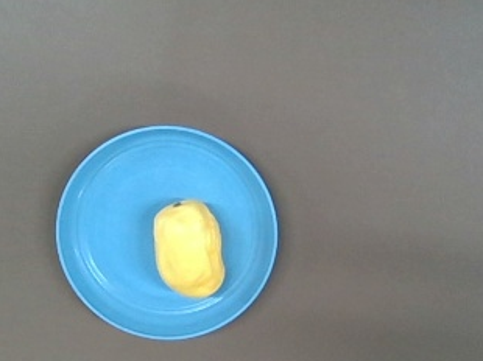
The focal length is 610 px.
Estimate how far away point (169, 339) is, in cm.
57.1
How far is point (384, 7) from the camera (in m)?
0.522
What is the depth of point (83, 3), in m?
0.522
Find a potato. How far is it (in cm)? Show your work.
Pixel: (187, 248)
Endpoints: (183, 202), (194, 297)
Size in pixels = √((194 − 183)² + (297 − 202)²) = 96 px
Real size ≈ 8.6 cm
Depth = focal length × real size ÷ size in pixels = 610 × 8.6 ÷ 96 = 54.6 cm
